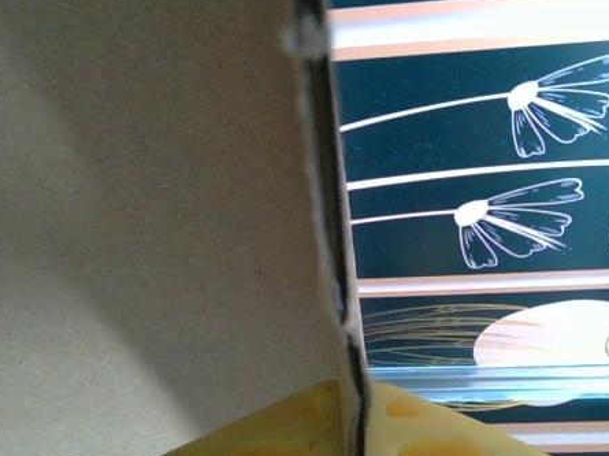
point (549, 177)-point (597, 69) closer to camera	Point (597, 69)
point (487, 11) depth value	37.0 centimeters
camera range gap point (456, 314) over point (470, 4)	33.6 centimeters
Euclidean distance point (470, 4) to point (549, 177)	20.3 centimeters
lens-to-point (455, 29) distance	38.3 centimeters
